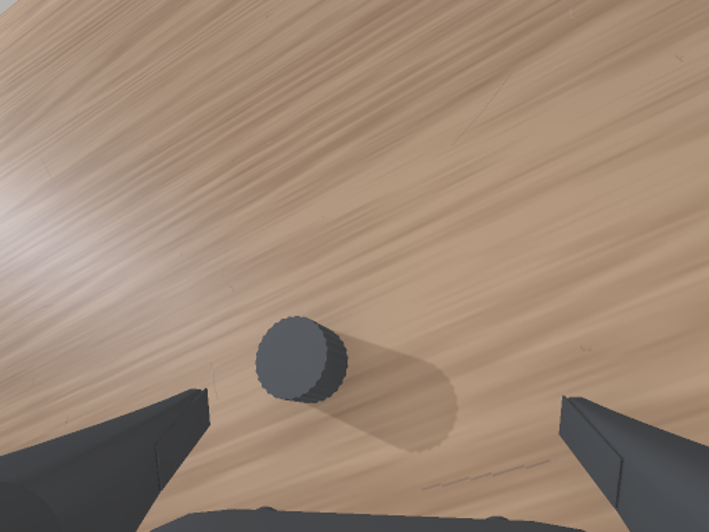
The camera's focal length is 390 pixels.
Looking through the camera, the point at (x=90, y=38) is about 40.9 cm away.
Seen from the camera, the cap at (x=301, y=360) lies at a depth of 14.9 cm.
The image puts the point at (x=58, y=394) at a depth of 22.4 cm.
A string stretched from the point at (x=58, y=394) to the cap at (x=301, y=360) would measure 17.2 cm.
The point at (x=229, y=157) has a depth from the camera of 24.5 cm.
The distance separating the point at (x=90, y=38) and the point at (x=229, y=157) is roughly 30.9 cm.
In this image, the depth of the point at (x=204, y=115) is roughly 27.3 cm.
